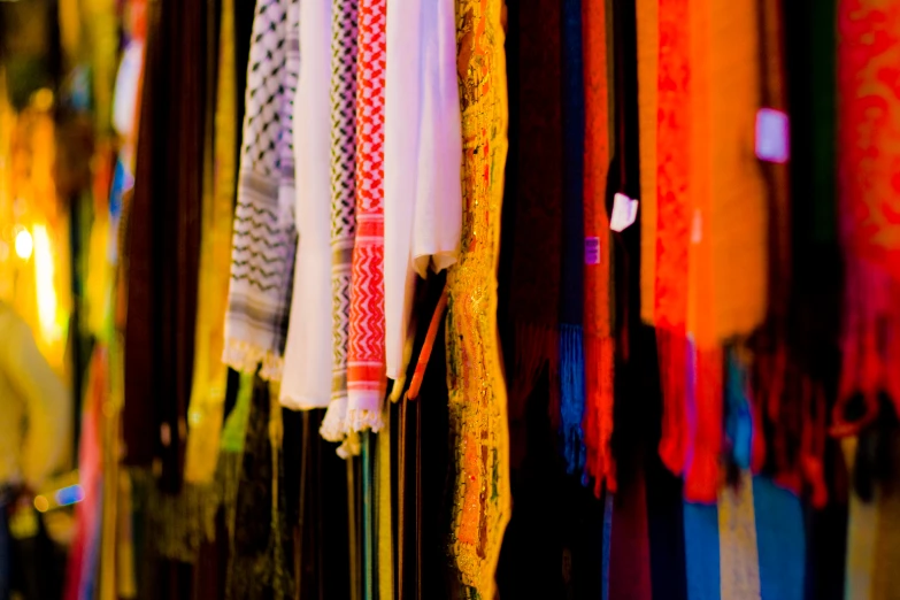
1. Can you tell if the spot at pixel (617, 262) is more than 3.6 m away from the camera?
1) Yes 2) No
2)
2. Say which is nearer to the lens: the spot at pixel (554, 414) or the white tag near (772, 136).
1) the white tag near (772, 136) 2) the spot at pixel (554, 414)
1)
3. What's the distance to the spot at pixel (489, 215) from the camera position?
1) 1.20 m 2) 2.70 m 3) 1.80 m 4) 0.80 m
3)
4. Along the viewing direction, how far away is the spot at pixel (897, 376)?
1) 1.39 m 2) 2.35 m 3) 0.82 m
1)
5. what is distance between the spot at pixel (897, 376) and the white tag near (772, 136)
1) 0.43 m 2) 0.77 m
1)
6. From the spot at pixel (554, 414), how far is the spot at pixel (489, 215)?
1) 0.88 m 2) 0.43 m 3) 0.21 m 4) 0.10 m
2)
